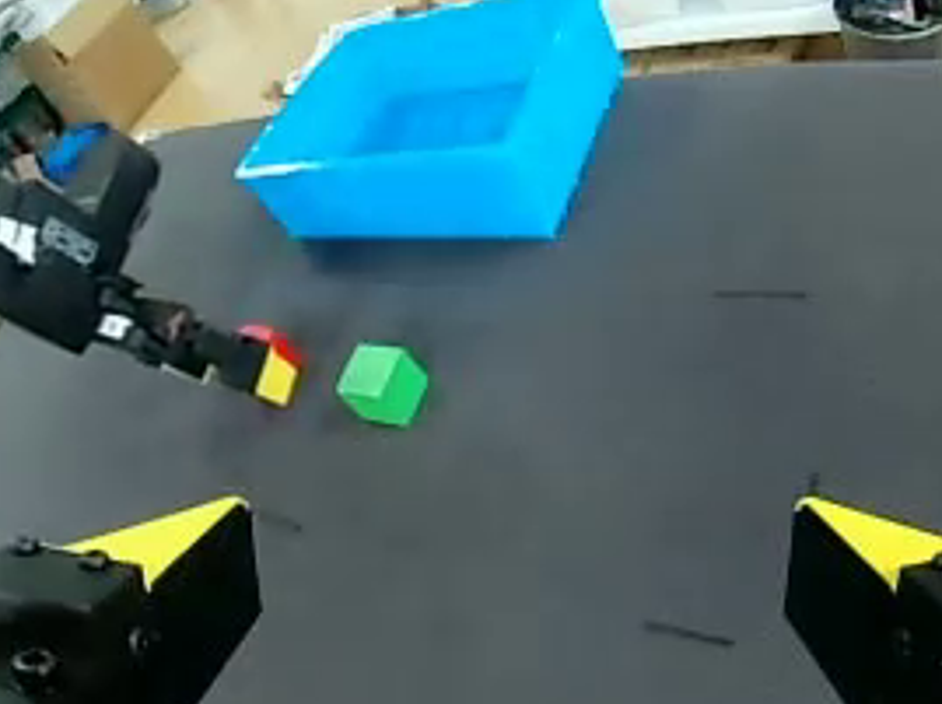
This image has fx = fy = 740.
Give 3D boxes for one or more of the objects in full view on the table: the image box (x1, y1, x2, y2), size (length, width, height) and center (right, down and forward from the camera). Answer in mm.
1. green cube: [336, 343, 427, 427], [33, 33, 28], [-44, 21, 381] mm

